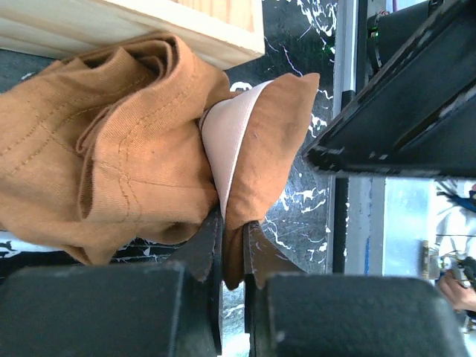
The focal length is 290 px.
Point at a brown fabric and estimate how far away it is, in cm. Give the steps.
Position in the image: (277, 129)
Endpoints: (225, 282), (294, 76)
Span in pixels = sqrt((294 - 225)**2 + (282 - 76)**2) = 217 px
True span ~ 9.1 cm
Distance = focal length * true span / span in pixels = 290 * 9.1 / 217 = 12.2 cm
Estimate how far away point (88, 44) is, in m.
0.094
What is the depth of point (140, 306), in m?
0.036
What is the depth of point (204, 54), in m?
0.112
